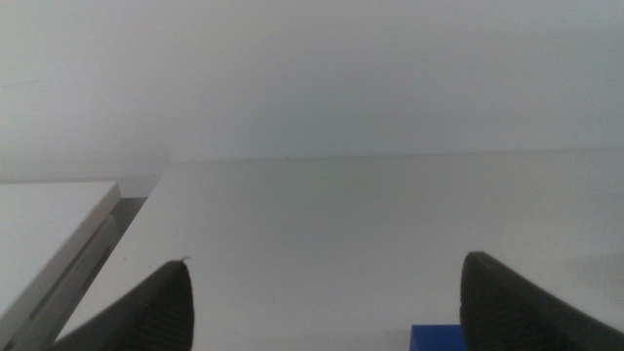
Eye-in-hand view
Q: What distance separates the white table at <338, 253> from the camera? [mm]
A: About 437 millimetres
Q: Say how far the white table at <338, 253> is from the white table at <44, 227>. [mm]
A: About 330 millimetres
